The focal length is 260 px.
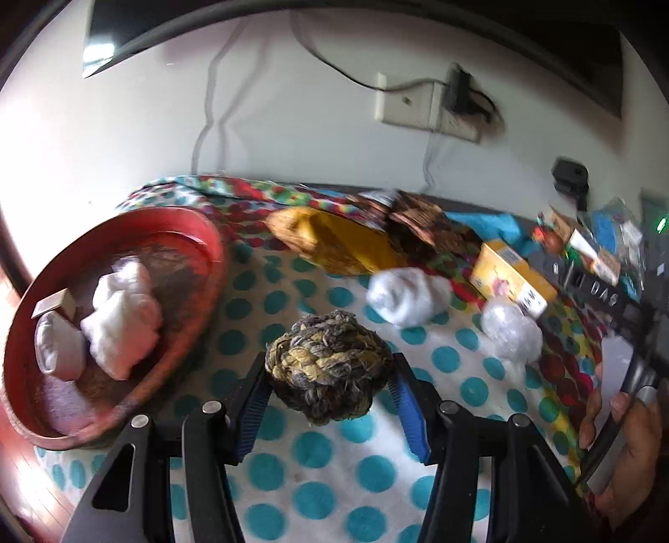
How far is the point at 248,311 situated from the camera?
0.210m

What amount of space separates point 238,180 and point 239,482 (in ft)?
1.273

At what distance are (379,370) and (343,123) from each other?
38.9cm

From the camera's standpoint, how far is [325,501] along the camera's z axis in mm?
109

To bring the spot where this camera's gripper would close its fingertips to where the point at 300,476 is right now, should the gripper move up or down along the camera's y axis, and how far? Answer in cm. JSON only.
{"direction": "down", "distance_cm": 7.6}

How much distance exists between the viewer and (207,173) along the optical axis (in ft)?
1.366

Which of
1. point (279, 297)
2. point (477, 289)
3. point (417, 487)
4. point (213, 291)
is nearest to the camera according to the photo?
point (417, 487)

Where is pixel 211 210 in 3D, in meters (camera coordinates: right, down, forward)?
(-0.156, -0.102, 0.301)

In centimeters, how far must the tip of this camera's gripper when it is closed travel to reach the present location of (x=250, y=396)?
5.9

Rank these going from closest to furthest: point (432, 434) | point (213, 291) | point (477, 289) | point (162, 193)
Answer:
point (432, 434) < point (213, 291) < point (477, 289) < point (162, 193)

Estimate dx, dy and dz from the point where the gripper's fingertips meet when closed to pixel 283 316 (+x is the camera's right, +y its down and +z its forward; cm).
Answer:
(-3.8, -1.2, 7.3)

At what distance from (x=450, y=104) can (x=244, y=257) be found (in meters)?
0.348

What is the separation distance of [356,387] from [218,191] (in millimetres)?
374

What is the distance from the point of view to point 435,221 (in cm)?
22.6

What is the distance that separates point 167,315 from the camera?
0.199 metres

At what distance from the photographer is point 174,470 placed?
0.360 ft

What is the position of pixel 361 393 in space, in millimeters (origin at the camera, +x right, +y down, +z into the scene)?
(12, 40, 91)

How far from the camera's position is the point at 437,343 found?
0.193 m

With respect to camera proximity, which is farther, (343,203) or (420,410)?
(343,203)

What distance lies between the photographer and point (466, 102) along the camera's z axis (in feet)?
0.832

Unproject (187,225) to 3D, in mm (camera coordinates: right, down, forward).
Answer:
(-177, -78, 278)

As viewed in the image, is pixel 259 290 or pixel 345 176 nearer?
pixel 259 290

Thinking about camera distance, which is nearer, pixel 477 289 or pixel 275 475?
pixel 275 475

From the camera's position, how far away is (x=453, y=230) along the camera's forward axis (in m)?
0.249

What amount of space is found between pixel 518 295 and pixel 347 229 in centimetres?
17.1

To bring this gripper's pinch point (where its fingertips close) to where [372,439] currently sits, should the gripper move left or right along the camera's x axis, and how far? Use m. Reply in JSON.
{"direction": "right", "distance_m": 0.026}

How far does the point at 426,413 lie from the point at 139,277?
0.248 metres
